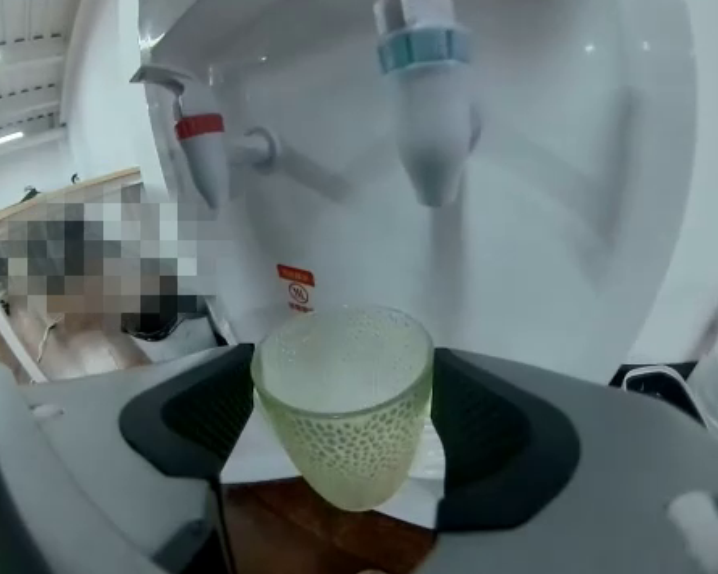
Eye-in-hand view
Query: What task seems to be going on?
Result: Getting water from a dispenser.
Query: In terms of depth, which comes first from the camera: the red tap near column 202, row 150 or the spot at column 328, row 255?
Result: It looks like the red tap near column 202, row 150 is nearer.
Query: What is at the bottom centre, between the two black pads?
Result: It is a translucent, pale green textured cup.
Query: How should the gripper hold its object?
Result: Grip it gently but firmly around the sides and keep it upright so nothing spills.
